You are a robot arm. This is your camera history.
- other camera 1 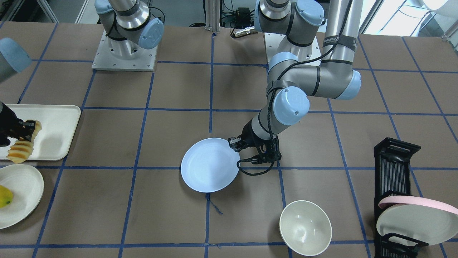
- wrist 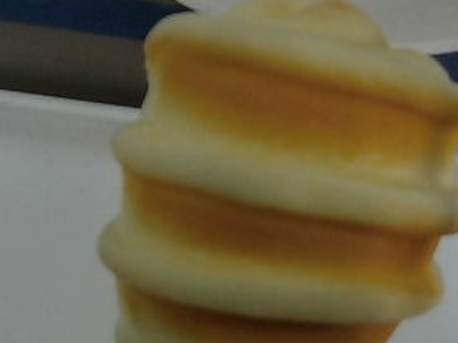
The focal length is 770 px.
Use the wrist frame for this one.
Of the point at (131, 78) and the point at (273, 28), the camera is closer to the point at (273, 28).
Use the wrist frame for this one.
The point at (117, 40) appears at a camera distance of 19.3cm.
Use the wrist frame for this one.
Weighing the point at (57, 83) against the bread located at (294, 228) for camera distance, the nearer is the bread located at (294, 228).
